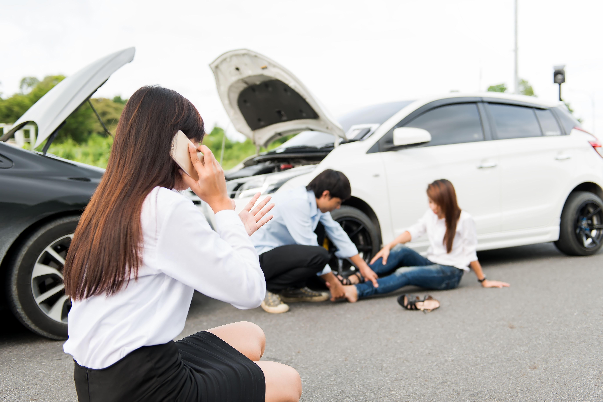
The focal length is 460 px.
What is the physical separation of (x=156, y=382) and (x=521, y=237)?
459 centimetres

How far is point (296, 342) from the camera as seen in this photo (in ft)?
9.79

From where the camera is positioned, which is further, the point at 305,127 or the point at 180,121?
the point at 305,127

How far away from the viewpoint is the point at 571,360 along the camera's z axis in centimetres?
254

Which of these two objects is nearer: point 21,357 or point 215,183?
point 215,183

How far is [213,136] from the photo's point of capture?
24.5 m

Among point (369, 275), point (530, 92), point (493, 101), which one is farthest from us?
point (530, 92)

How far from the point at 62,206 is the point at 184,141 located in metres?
2.10

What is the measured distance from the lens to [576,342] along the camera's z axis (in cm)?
281

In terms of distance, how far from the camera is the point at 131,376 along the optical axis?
1181 mm

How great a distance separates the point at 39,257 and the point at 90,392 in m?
1.98

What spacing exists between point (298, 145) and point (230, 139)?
2053 cm

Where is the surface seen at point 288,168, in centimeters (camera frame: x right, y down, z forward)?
(-13, -33, 452)

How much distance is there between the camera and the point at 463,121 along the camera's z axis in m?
4.79

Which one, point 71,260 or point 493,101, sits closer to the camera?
point 71,260

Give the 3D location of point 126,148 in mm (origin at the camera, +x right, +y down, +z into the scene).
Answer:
(-490, -148, 1275)

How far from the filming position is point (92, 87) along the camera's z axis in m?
3.25

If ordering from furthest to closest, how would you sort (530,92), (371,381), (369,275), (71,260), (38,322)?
1. (530,92)
2. (369,275)
3. (38,322)
4. (371,381)
5. (71,260)

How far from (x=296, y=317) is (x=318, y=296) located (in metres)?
0.43

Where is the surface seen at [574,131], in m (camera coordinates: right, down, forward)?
(3.18, -0.81, 5.29)

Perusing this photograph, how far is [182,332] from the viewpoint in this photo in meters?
3.23

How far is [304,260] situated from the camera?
348 cm

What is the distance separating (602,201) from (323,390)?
15.0 ft
